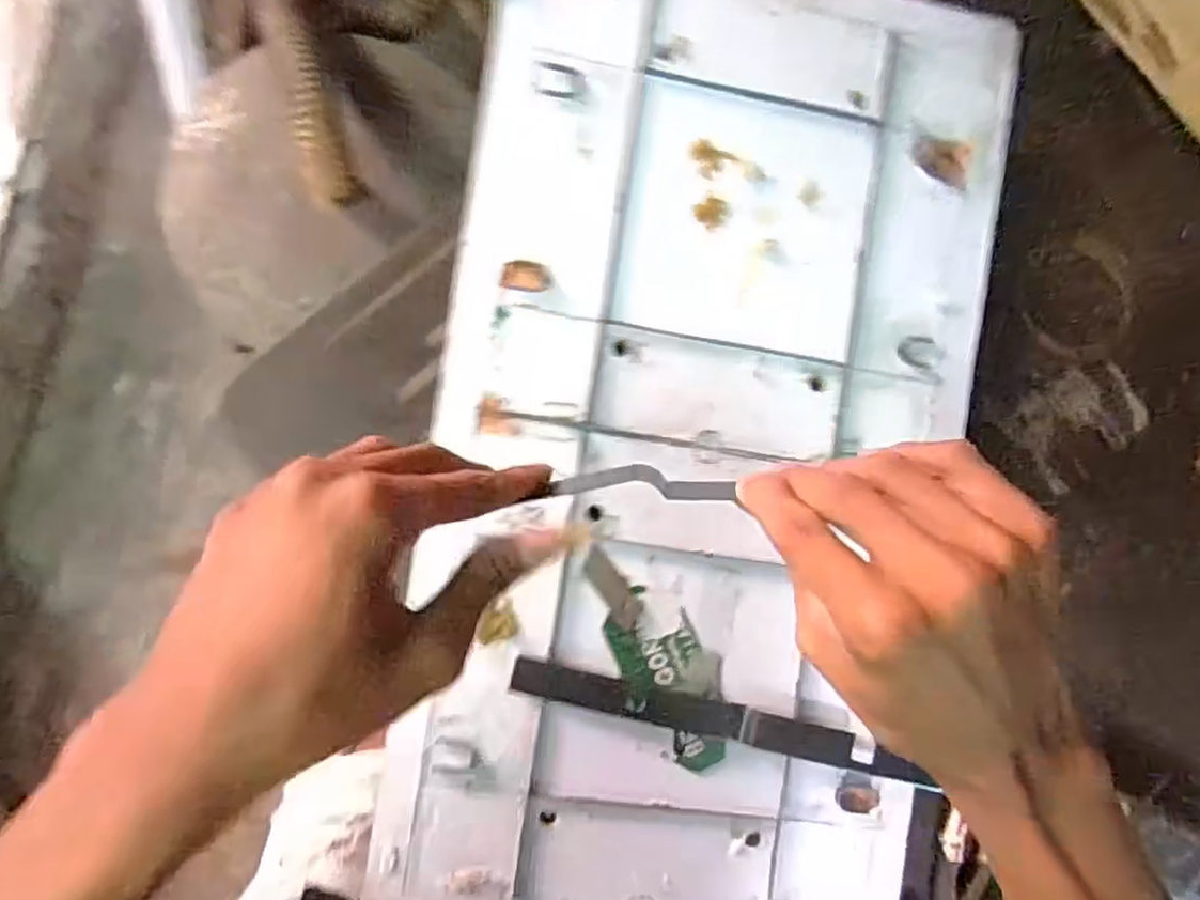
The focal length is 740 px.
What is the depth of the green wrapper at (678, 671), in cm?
46.4
